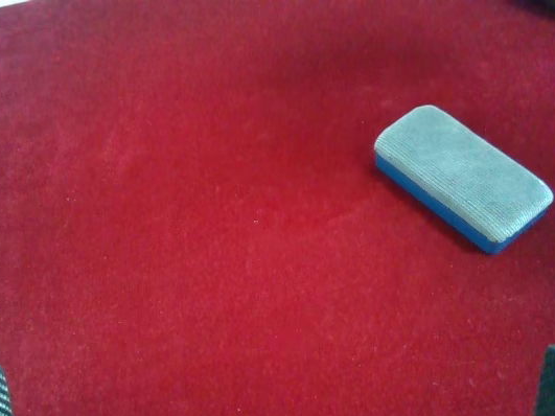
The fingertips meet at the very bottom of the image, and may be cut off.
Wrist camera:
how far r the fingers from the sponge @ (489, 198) Roughly 12.5 in.
